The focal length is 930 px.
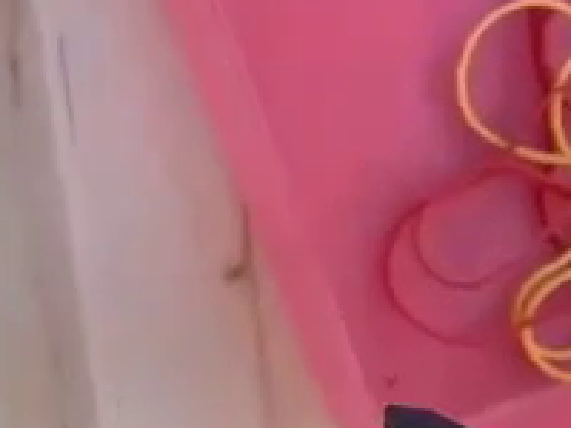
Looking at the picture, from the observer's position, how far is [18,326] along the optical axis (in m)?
0.23

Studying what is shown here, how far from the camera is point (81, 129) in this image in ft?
0.77

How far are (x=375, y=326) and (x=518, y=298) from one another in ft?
0.12

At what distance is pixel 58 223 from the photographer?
0.758 feet

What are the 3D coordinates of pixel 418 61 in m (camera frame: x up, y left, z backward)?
(0.039, -0.033, -0.255)

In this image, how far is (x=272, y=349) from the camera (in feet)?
0.79

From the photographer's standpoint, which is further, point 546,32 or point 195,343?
point 546,32

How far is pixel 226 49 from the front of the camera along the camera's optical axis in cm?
24.3

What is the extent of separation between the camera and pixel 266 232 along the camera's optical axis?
242 mm

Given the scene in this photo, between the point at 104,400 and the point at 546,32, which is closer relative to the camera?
the point at 104,400

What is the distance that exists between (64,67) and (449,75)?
100 mm

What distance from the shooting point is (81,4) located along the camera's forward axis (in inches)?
9.36

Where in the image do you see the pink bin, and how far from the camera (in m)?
[352,126], 0.249 m

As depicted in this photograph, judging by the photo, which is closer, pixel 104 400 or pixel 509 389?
pixel 104 400

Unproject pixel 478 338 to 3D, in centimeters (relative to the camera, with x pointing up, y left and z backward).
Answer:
(-3.2, -4.8, -25.0)

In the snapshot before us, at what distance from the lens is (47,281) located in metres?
0.23

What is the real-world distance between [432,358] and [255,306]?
0.05m
